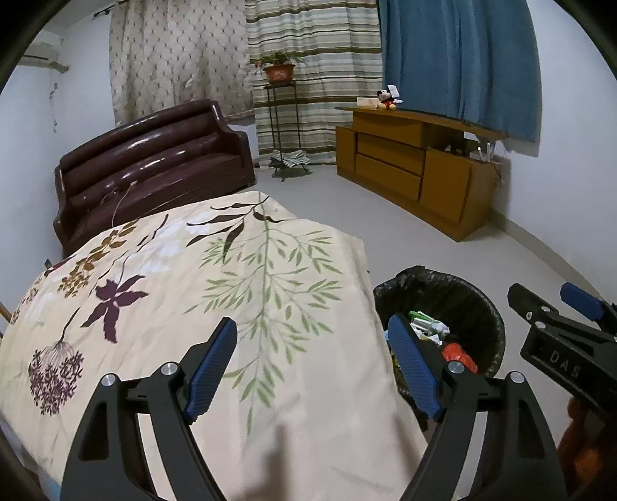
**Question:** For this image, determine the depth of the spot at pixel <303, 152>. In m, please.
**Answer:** I'd estimate 2.178 metres.

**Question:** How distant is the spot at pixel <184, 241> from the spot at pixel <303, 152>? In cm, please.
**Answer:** That's roughly 210.9 centimetres.

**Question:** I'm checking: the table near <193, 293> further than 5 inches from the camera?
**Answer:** Yep

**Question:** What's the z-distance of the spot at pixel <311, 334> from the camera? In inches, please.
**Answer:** Somewhere near 8.0 inches.

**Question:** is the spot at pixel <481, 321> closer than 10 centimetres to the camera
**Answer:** Nope

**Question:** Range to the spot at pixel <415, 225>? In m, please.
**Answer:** Somewhere near 1.429 metres.

